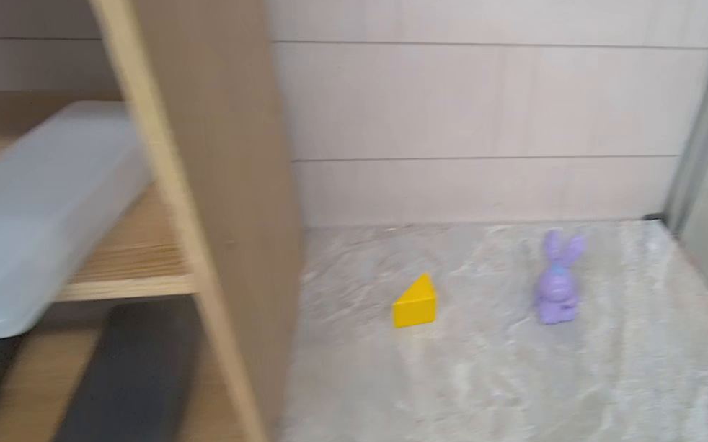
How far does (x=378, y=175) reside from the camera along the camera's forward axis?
2.004ft

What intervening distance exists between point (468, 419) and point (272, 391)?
6.07 inches

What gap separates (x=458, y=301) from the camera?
1.596 ft

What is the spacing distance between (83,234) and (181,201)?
3.36 inches

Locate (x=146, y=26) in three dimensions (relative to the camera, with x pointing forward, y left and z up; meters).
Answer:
(0.220, 0.077, 0.070)

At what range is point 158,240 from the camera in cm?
30.1

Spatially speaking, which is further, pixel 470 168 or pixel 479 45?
pixel 470 168

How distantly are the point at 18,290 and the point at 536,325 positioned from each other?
1.257 ft

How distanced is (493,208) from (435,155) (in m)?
0.105

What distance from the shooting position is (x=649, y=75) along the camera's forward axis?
51.4 centimetres

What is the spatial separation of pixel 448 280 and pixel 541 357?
135 millimetres

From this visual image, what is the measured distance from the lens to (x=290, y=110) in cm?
57.5

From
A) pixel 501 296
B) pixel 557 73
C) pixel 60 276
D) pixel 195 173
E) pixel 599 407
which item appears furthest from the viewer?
pixel 557 73

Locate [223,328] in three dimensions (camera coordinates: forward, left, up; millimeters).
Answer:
(290, 69, -57)

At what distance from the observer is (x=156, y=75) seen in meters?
0.224

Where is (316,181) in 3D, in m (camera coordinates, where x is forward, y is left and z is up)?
(0.623, 0.039, 0.043)

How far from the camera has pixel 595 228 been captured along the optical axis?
0.568 metres

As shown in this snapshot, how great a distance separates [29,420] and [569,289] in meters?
0.444

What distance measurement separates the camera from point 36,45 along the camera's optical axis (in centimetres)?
54.8

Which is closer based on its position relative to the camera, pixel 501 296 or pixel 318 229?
pixel 501 296

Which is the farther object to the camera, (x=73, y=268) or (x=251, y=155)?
(x=251, y=155)

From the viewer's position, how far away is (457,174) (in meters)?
0.601

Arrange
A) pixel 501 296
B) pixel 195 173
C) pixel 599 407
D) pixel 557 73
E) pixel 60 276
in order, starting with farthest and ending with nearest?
pixel 557 73
pixel 501 296
pixel 599 407
pixel 60 276
pixel 195 173
